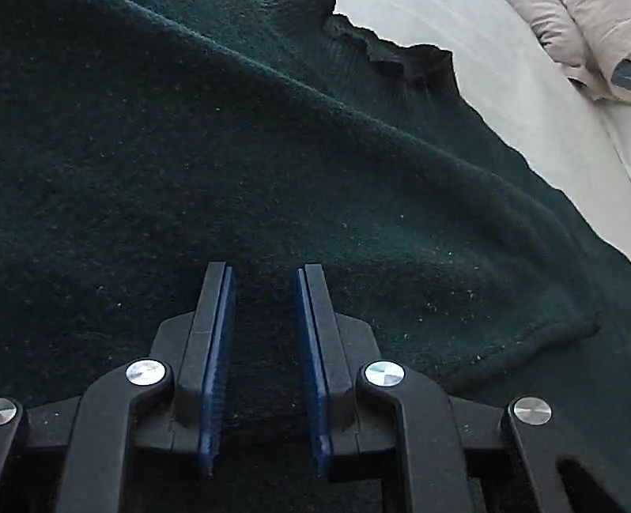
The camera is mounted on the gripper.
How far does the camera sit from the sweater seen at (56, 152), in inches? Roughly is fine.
4 in.
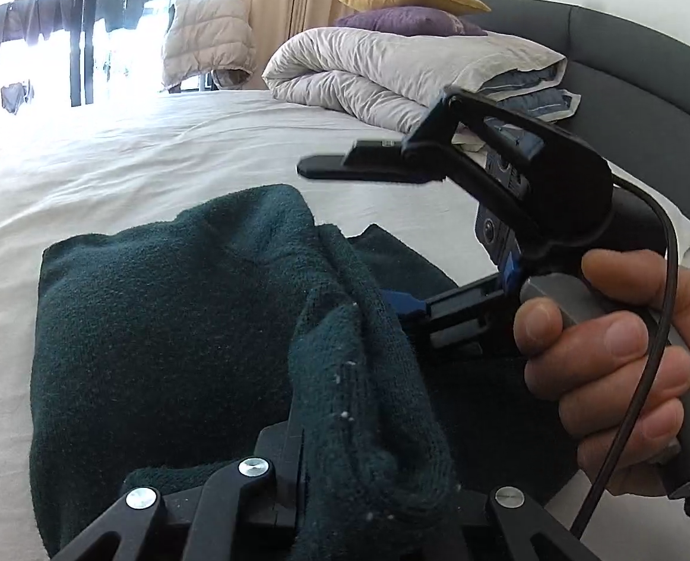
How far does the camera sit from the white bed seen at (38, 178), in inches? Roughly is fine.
16 in.
